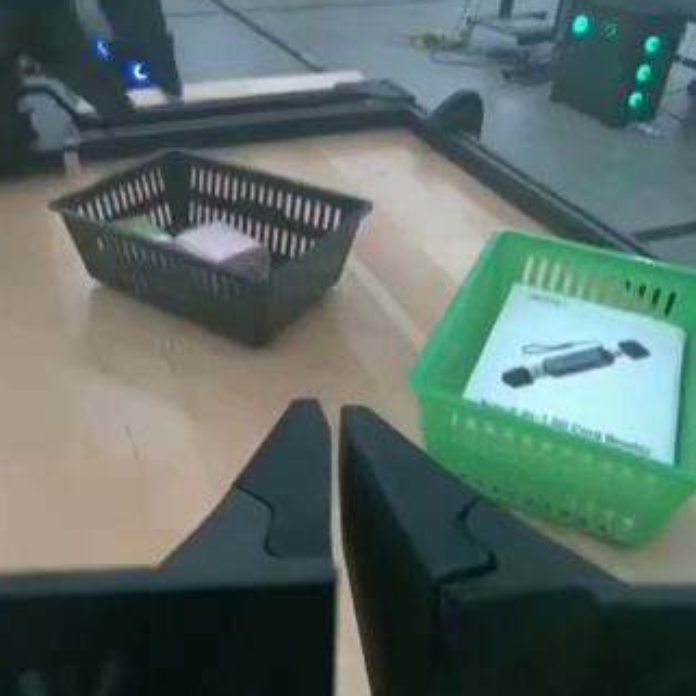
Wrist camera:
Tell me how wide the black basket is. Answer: Roughly 0.171 metres
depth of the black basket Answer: Roughly 0.480 metres
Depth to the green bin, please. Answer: Roughly 0.271 metres
